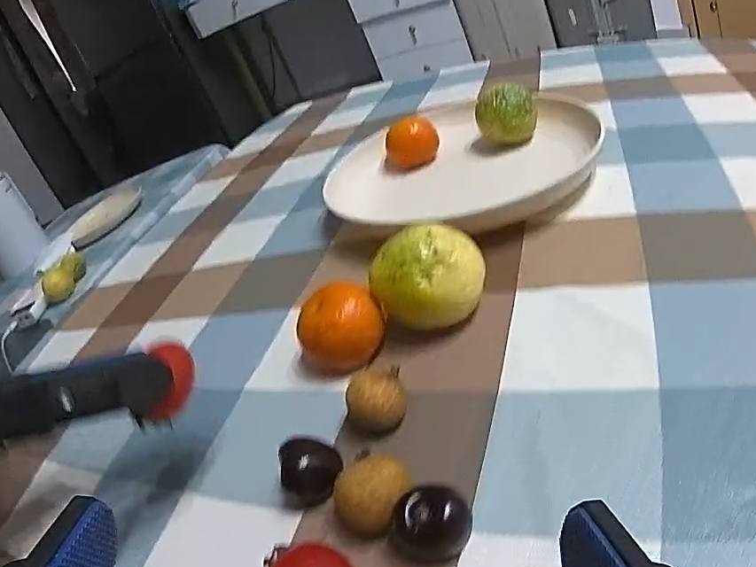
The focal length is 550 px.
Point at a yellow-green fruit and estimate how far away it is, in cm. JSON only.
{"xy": [427, 273], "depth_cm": 22.7}
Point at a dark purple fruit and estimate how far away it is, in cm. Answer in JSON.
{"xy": [432, 520], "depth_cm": 15.7}
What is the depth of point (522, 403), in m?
0.204
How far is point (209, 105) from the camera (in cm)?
203.5
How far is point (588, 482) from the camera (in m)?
0.168
